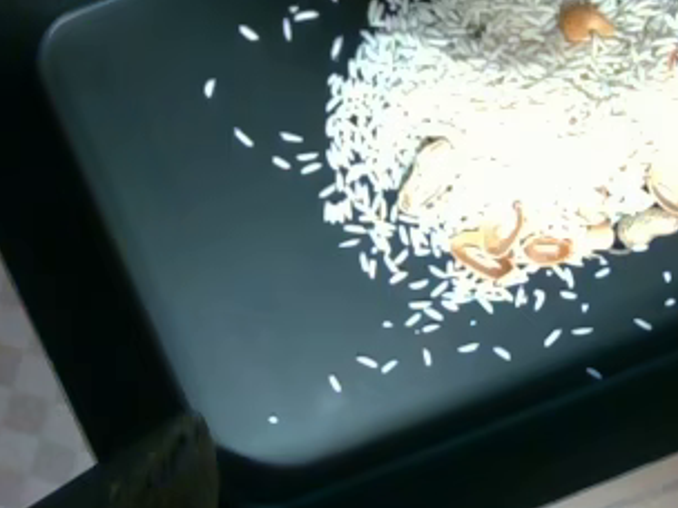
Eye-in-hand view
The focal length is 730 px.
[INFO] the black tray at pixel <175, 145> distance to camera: 22.9 cm
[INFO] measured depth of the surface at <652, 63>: 20.2 cm
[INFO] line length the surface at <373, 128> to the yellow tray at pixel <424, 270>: Not in this picture
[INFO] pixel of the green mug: Not in frame
